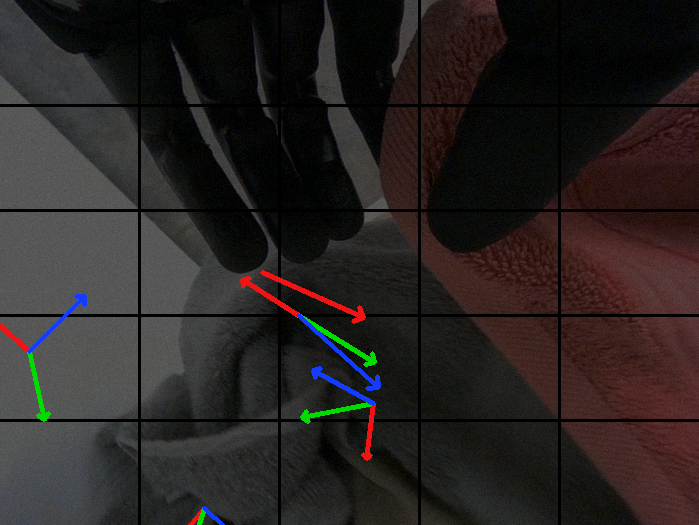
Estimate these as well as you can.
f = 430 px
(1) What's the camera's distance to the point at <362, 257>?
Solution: about 19 cm
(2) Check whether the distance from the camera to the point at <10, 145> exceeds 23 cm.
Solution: yep
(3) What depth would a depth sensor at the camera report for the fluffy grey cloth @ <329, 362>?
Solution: about 20 cm
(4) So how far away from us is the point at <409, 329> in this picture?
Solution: about 20 cm
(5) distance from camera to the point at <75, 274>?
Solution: about 46 cm
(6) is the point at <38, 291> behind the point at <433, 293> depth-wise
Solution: yep
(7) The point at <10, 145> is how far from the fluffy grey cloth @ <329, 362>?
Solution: about 47 cm
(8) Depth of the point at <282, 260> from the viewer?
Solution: about 19 cm
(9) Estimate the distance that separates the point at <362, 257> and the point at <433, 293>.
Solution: about 4 cm
